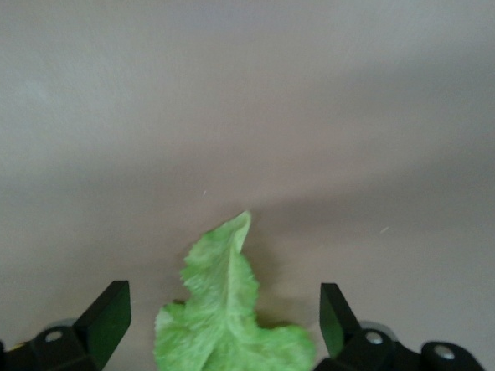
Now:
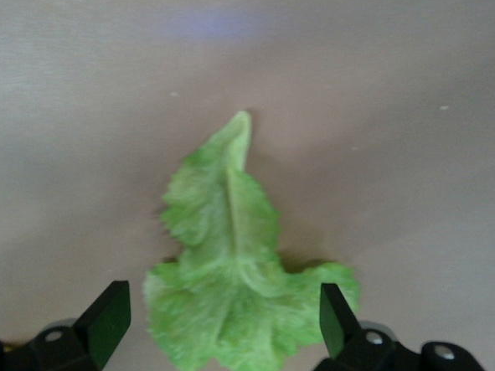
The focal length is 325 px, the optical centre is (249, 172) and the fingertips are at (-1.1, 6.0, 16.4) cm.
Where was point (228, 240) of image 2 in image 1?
[222, 296]
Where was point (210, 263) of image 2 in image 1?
[207, 310]
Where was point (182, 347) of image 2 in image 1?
[175, 370]
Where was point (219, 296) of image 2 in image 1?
[209, 336]
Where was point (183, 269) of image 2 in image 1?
[188, 310]
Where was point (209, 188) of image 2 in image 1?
[216, 257]
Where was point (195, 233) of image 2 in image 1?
[200, 286]
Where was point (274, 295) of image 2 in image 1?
[248, 342]
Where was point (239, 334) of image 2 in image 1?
[218, 369]
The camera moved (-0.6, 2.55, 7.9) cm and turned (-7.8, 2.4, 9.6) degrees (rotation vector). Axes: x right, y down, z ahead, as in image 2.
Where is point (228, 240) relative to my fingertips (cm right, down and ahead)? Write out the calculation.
In image 1: (222, 296)
Lens distortion: small
Corrected for the turn = (222, 296) rotated by (7.8, -2.4, -9.6) degrees = (226, 252)
Parallax in y = 252 - 240 = 12 px
Pixels from centre = 252 - 172 = 80 px
Depth = (focal length * move down - pixels from centre * move ahead) / parallax = (325 * 2.55 - 80 * 7.9) / 12 = (828.75 - 632) / 12 = 196.75 / 12 = 16.4 cm
Right of the camera = (x - centre x) * depth / focal length = (228 - 249) * 16.4 / 325 = -1.1 cm
Down from the camera = (y - centre y) * depth / focal length = (240 - 172) * 16.4 / 325 = 3.4 cm
From the fingertips = (right, down, depth) - fingertips = (-1.1, 3.4, 16.4) - (-1.1, 6.0, 16.4) = (0.0, -2.6, 0.0) cm
Between the fingers? no
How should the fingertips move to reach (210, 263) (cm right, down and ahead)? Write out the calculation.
In image 1: (207, 310)
Lens distortion: small
Corrected for the turn = (207, 310) rotated by (7.8, -2.4, -9.6) degrees = (215, 267)
Parallax in x = 215 - 210 = 5 px, too small to triangulate
Estimated depth ~ 17.1 cm
Right of the camera = (x - centre x) * depth / focal length = (210 - 249) * 17.1 / 325 = -2.1 cm
Down from the camera = (y - centre y) * depth / focal length = (263 - 172) * 17.1 / 325 = 4.8 cm
From the fingertips = (right, down, depth) - fingertips = (-2.1, 4.8, 17.1) - (-1.1, 6.0, 16.4) = (-1.0, -1.2, 0.7) cm
Between the fingers? maybe
